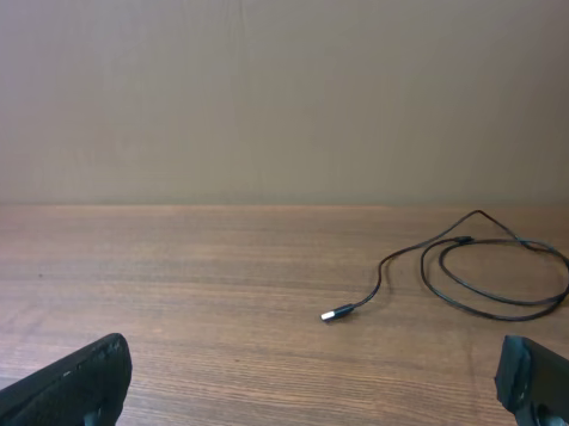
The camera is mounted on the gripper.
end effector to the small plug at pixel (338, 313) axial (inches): 9.5
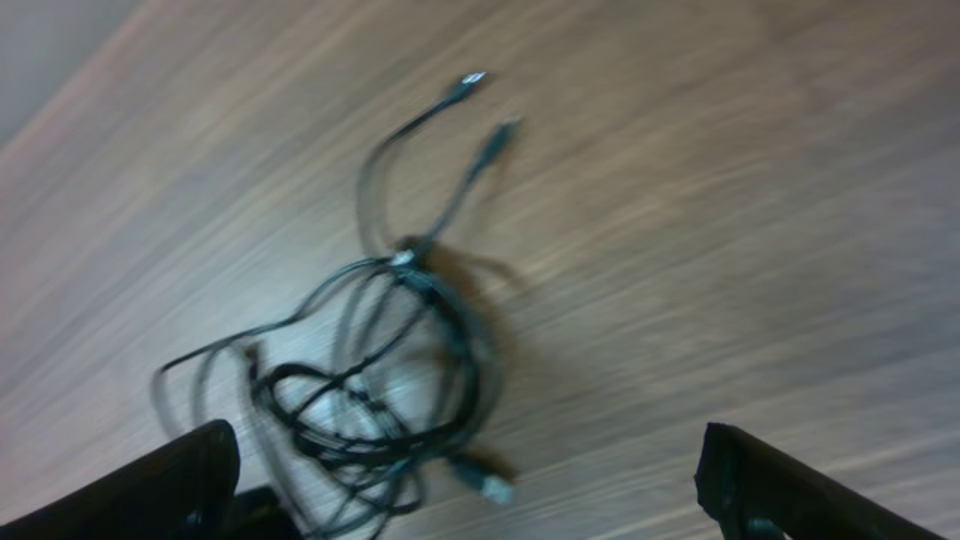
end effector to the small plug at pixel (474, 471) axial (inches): 4.4
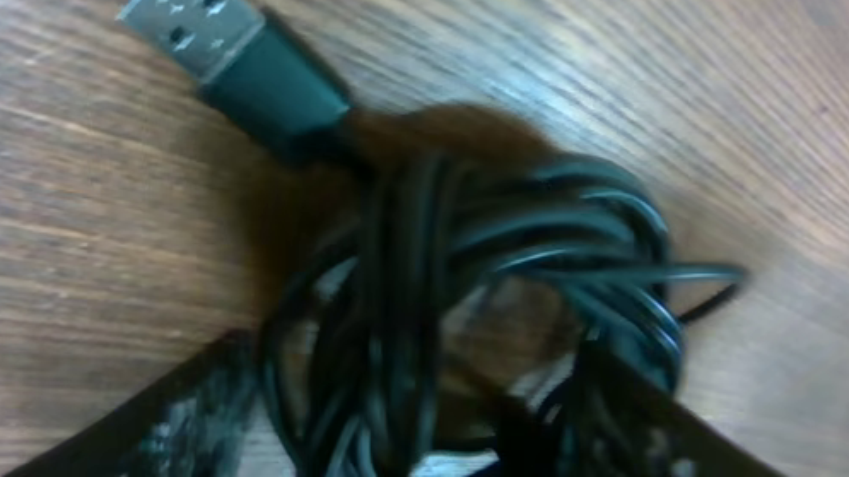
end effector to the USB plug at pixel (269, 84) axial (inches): 0.2
